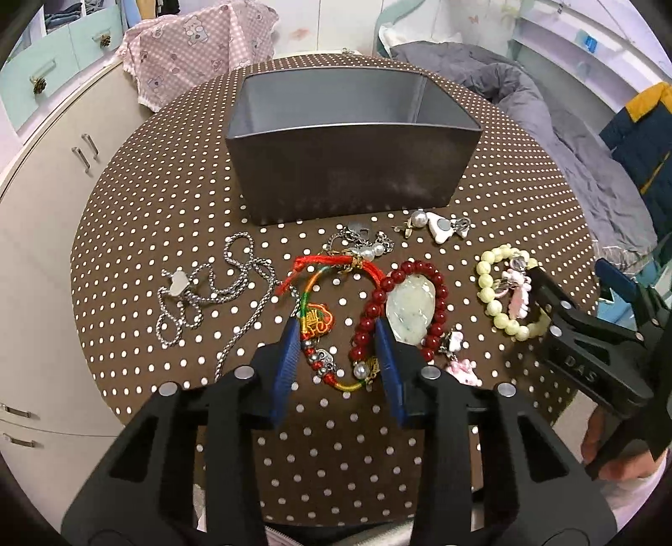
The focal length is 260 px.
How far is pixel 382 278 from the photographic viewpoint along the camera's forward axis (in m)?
0.137

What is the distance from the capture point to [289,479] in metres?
0.089

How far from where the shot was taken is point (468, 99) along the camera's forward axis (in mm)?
294

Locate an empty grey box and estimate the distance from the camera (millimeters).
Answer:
(345,139), 115 millimeters

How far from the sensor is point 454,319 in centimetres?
13.4

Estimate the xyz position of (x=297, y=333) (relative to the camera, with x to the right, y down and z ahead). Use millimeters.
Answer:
(-17, 31, 107)

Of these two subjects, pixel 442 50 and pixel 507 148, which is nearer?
pixel 507 148

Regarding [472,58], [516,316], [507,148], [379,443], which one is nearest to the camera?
[379,443]

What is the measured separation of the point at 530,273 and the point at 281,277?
0.158 m

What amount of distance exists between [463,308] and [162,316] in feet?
0.577

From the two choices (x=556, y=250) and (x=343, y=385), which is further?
(x=556, y=250)

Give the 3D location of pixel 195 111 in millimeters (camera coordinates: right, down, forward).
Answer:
(-172, -182, 244)

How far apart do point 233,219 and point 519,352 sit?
7.94 inches

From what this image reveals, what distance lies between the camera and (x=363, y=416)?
10.7cm

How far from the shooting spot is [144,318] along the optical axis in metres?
0.123

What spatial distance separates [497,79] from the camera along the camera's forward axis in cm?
76.3

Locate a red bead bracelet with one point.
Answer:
(437,294)

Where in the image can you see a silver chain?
(227, 297)

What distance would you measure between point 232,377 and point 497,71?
51.52 inches

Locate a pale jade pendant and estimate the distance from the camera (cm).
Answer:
(410, 309), 12.7 cm

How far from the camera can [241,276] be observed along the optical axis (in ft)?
0.457
